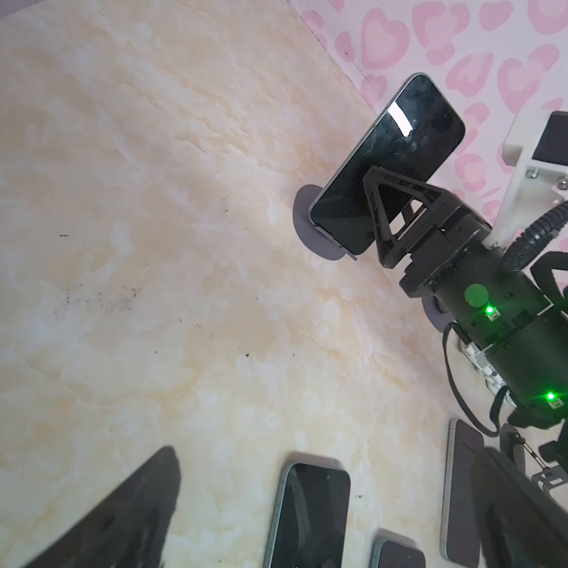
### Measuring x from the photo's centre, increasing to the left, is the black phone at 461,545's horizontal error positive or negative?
Negative.

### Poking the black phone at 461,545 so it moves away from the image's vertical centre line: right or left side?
Left.

